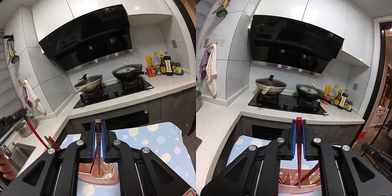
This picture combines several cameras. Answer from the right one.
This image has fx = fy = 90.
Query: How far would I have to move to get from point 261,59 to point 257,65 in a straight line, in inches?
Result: It comes to 4.9 in.
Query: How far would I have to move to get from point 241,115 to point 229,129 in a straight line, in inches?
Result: It comes to 8.1 in.
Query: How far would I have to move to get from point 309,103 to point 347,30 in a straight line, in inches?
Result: It comes to 37.0 in.
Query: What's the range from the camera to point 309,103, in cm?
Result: Close to 98.8 cm.
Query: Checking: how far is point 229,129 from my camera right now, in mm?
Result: 403 mm from the camera.
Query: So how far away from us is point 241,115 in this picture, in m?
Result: Close to 0.602 m.
